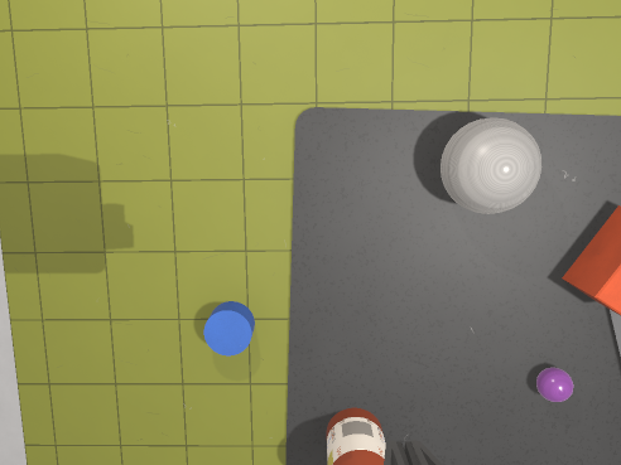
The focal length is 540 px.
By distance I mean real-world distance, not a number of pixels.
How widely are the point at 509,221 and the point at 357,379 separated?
0.18 meters

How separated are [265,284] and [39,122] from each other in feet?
0.71

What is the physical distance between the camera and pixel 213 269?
17.09 inches

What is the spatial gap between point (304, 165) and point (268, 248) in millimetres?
73

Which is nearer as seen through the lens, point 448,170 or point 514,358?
point 448,170

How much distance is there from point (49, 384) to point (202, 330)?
0.464 ft

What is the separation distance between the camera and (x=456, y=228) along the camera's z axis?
1.393ft

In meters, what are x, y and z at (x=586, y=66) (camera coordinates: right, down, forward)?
(0.204, -0.123, 0.405)

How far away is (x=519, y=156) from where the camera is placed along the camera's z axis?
0.35m

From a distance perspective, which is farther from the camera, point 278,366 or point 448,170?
point 278,366

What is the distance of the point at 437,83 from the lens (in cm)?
40.8

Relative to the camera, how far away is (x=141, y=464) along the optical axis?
46.6cm

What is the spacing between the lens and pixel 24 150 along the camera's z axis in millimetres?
418

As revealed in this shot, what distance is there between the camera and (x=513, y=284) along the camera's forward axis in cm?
43.2

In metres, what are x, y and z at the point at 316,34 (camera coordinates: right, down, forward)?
(0.004, -0.147, 0.402)

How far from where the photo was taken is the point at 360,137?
16.23 inches
